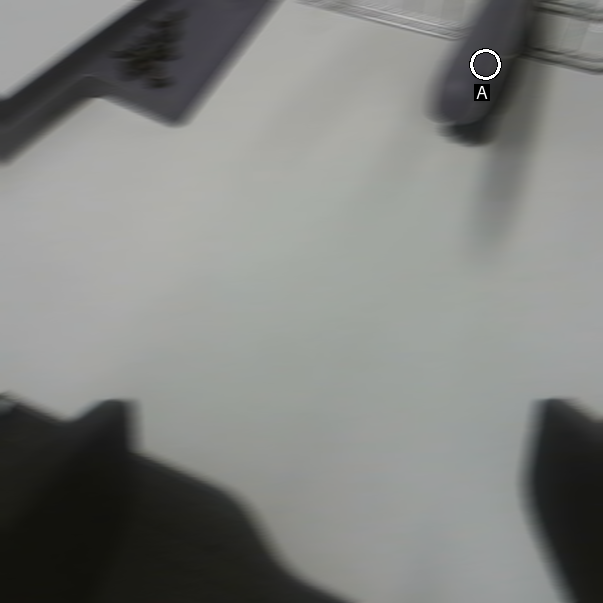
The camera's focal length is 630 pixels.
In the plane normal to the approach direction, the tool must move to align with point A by 91 mm to the right and 58 mm up.
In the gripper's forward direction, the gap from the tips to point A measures 272 mm.
